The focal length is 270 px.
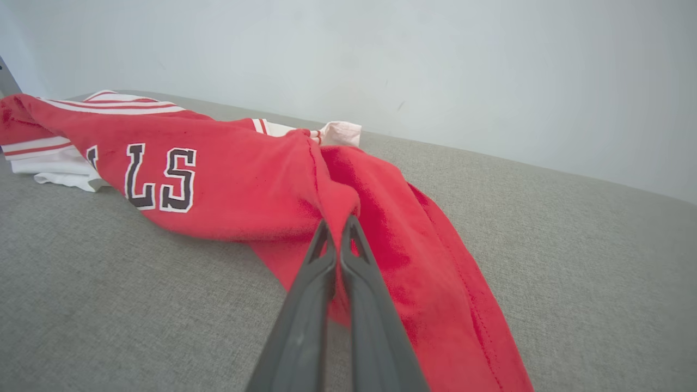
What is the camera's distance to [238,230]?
0.17 metres

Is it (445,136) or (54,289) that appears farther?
(445,136)

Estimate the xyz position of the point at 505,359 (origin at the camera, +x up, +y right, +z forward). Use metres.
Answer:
(-0.077, 0.084, 0.139)

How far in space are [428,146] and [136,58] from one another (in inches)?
29.58

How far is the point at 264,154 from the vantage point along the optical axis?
20.3cm

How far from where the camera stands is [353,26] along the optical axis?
45.4 centimetres

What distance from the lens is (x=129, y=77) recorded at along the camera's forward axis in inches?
26.71

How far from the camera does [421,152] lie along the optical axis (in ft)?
1.11

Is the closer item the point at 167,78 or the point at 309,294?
the point at 309,294

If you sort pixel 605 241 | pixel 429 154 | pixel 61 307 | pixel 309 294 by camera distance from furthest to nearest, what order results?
pixel 429 154 → pixel 605 241 → pixel 61 307 → pixel 309 294

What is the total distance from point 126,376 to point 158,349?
0.02 metres

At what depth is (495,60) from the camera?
416 mm

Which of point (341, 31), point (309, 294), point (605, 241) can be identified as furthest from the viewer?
point (341, 31)

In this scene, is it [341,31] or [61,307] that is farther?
[341,31]

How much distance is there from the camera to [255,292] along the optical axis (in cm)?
16.6

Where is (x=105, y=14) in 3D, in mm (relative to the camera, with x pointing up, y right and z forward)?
(475, -572, 590)

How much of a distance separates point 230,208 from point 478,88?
1.489 feet

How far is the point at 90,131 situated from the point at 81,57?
2.598 feet

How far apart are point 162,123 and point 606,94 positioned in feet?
1.95

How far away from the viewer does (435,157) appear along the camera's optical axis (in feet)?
1.07

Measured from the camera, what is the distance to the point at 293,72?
21.03 inches

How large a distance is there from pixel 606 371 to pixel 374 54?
0.51m

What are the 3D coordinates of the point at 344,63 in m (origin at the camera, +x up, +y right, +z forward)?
(0.283, -0.006, 0.493)
